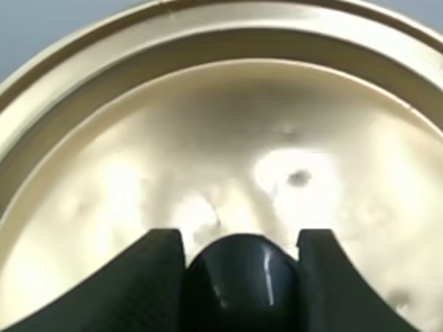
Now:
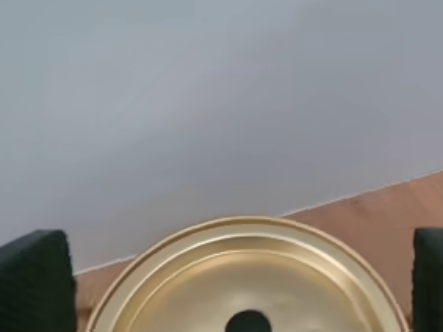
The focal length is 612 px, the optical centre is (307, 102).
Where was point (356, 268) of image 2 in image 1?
out of view
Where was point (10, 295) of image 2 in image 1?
on the gripper
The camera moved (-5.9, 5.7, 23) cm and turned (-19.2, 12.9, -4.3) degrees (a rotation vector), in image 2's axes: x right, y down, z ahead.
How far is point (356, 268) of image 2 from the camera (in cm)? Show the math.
Match in image 1: out of view, so can't triangulate
Depth by eye: about 35.0 cm
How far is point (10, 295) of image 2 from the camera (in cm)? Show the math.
Match in image 1: it moves with the camera, so can't triangulate
Depth by eye: about 9.6 cm
